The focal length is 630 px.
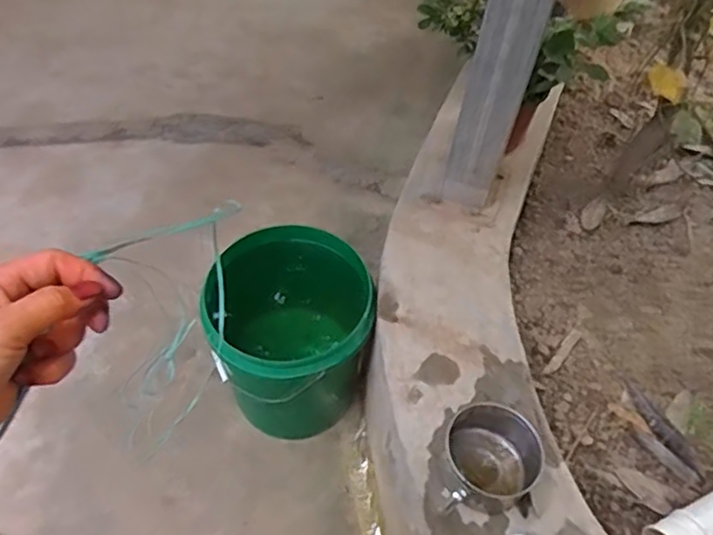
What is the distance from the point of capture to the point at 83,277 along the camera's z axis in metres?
0.360

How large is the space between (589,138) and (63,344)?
1663 mm

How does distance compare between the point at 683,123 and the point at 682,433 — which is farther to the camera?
the point at 683,123

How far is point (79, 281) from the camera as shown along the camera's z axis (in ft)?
1.177

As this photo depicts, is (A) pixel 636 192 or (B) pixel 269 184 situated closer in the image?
(A) pixel 636 192

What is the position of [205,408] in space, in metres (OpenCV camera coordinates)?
(-0.341, 0.316, 1.399)

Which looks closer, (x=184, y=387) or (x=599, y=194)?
(x=184, y=387)

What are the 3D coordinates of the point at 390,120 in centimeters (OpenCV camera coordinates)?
(12.1, -55.2, 236.4)

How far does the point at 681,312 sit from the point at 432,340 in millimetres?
626

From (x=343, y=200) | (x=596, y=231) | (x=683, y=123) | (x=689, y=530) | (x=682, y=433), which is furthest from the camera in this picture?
(x=343, y=200)

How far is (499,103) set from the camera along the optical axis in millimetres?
1163

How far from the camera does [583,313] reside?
4.608 ft

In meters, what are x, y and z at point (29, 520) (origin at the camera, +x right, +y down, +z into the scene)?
(-0.683, 0.528, 1.272)

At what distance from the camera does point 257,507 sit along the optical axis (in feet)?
4.386

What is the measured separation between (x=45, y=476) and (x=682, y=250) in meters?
1.534

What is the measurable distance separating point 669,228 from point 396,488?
38.23 inches

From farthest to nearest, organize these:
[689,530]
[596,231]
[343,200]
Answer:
1. [343,200]
2. [596,231]
3. [689,530]

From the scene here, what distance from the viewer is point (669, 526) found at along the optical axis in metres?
1.091

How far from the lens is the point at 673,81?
4.550 ft

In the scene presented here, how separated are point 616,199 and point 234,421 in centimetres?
107.3

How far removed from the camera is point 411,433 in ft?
3.529

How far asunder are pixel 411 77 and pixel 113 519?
174.0 centimetres

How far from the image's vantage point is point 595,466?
1.183 metres
